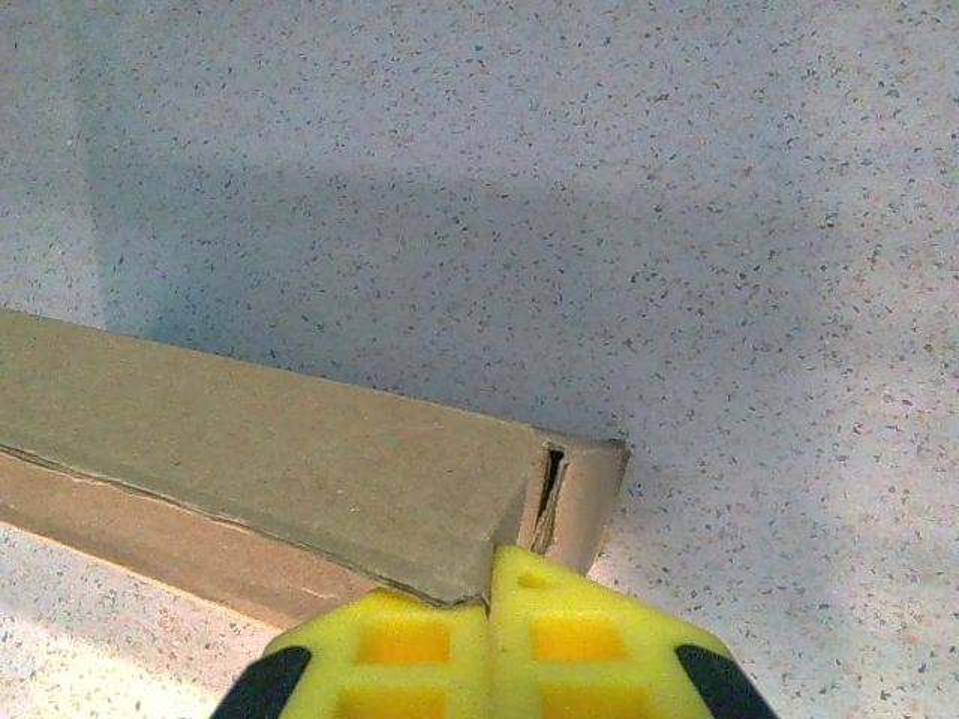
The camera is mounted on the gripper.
the cardboard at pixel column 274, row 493 separation from fingertips ... 42mm
